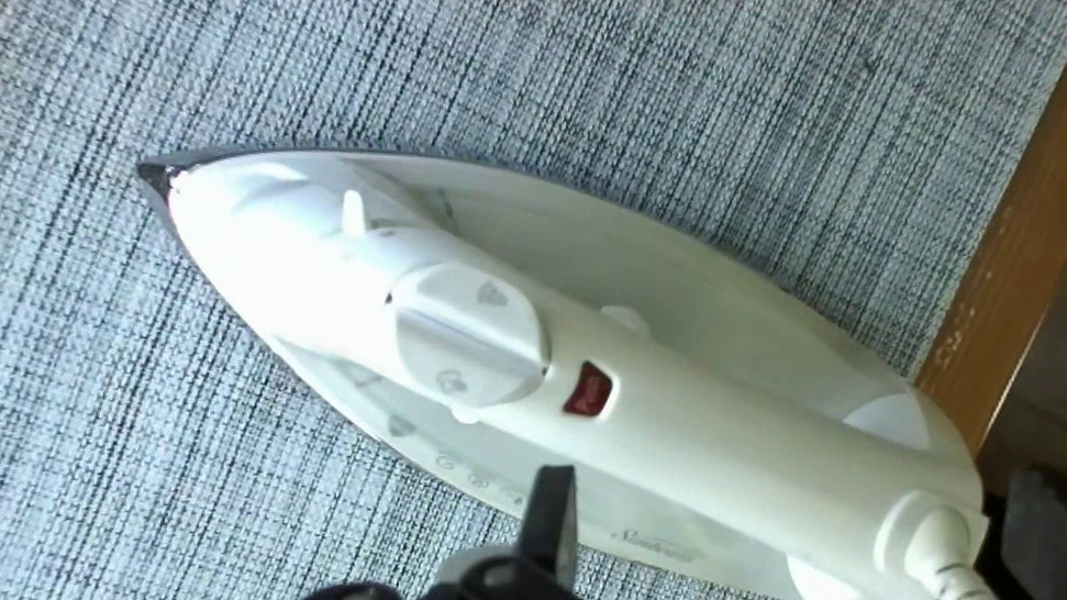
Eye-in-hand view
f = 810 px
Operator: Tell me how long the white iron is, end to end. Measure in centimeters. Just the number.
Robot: 25.5
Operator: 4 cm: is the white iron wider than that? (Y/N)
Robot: Y
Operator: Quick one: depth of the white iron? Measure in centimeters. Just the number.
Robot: 16.6
